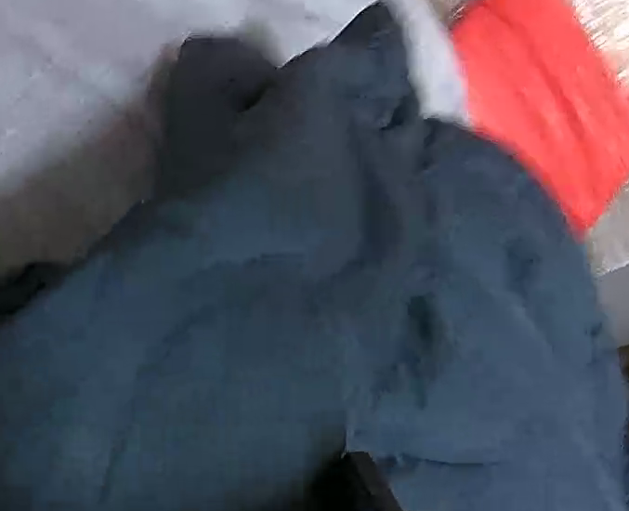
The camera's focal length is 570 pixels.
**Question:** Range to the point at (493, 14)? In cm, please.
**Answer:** ~76.5 cm

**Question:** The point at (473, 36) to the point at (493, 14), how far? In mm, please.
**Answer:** ~70 mm

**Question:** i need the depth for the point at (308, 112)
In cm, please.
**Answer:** ~17.1 cm

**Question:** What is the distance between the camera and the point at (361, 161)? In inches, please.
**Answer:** ~7.2 in

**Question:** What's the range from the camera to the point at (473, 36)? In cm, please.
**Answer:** ~74.3 cm

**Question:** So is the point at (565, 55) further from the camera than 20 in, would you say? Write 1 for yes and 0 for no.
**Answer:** 1

